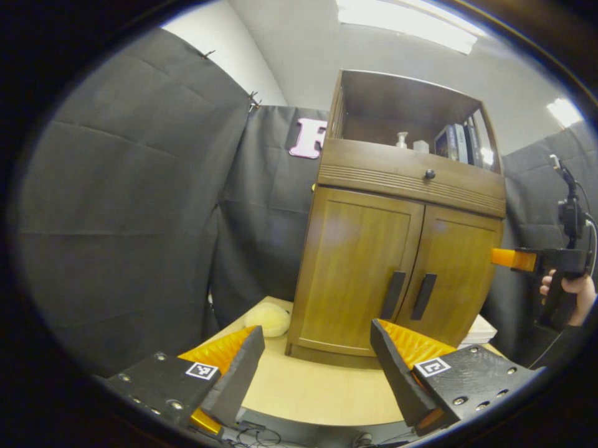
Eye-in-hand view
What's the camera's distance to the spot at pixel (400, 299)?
41.4 cm
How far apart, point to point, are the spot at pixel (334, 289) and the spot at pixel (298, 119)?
103.4 cm
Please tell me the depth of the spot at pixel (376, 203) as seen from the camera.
44.2 cm
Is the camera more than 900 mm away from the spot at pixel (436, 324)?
No
